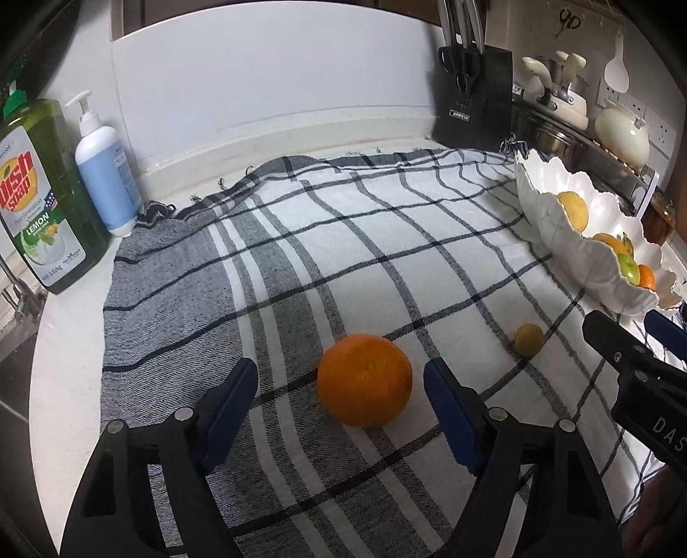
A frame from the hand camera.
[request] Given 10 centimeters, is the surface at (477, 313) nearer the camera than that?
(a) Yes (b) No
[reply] b
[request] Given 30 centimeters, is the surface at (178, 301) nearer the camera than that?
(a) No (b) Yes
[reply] b
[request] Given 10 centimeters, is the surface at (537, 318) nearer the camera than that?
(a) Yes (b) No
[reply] b
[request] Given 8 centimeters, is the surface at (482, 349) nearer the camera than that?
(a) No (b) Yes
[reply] a
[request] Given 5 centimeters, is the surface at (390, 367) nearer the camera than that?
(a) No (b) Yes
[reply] a
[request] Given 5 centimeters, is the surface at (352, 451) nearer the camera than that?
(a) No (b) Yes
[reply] a
